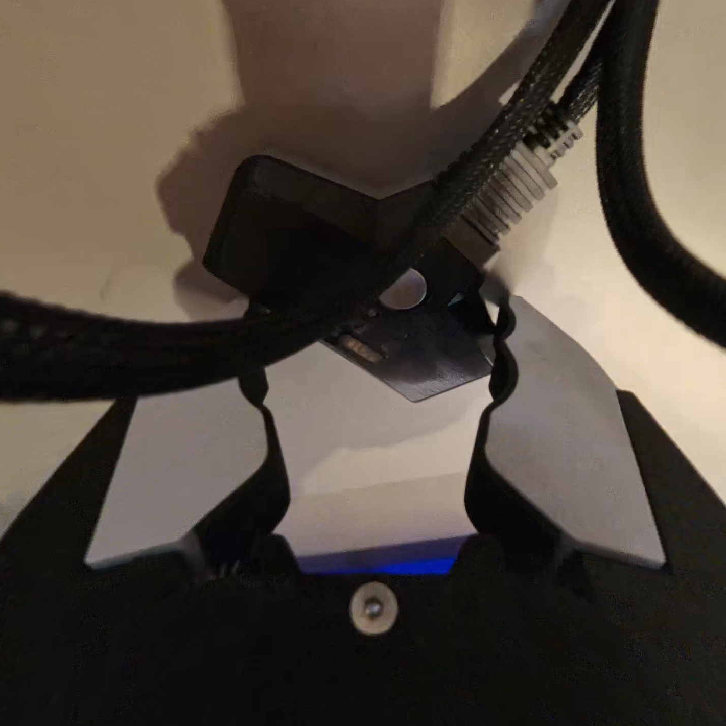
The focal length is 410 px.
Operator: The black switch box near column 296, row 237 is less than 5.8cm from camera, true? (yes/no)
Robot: no
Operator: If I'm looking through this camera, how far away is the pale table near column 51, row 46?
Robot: about 9.2cm
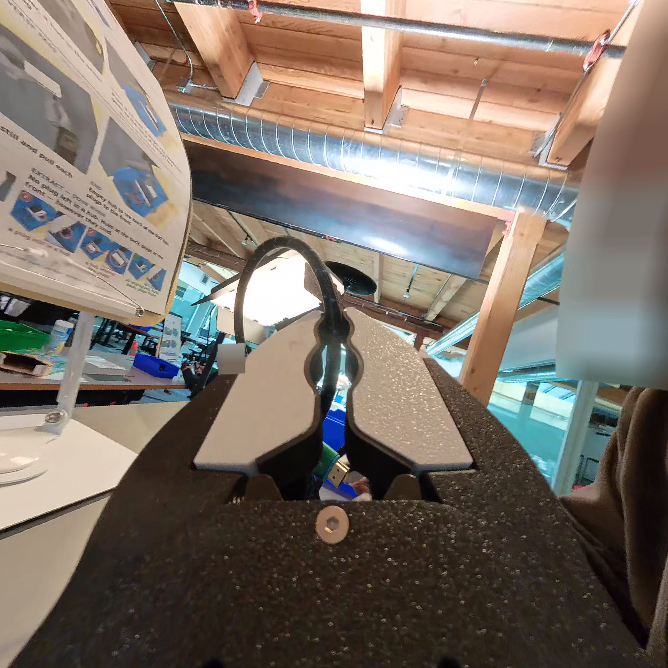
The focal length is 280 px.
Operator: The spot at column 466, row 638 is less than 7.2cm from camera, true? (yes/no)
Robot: yes
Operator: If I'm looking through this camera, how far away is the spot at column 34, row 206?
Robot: about 25.1cm
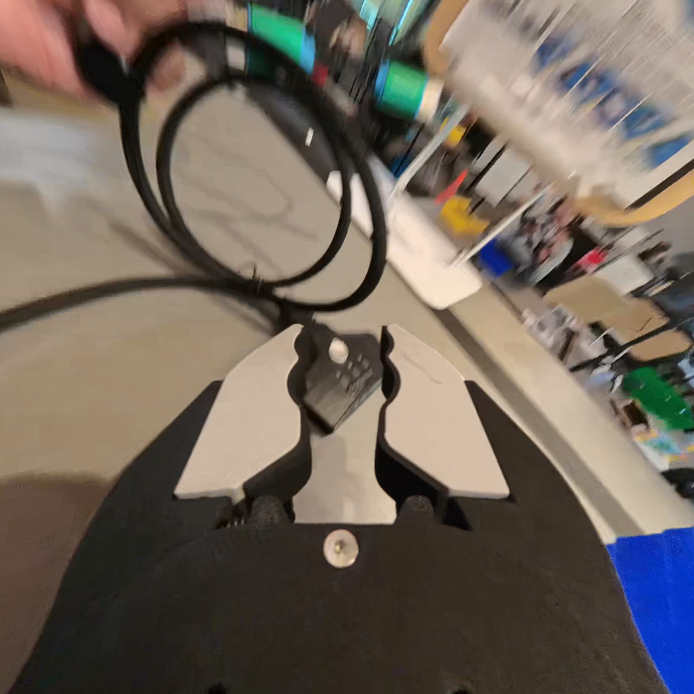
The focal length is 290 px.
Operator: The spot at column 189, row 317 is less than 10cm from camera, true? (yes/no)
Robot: no
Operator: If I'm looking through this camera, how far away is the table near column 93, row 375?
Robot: about 14.0cm
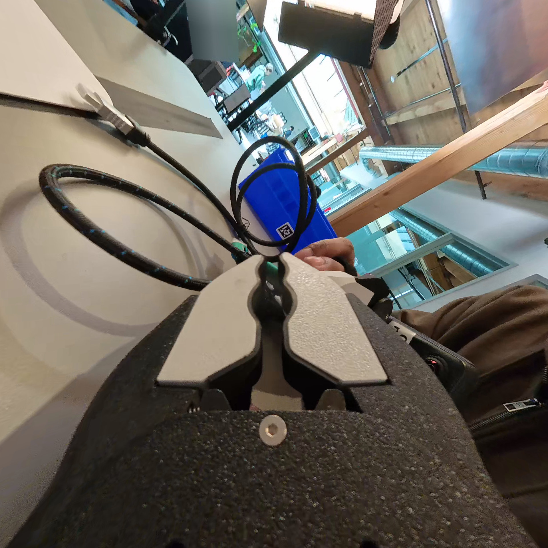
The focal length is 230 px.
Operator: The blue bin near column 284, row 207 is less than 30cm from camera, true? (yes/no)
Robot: no
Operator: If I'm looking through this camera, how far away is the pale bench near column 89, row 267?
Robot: about 12.4cm
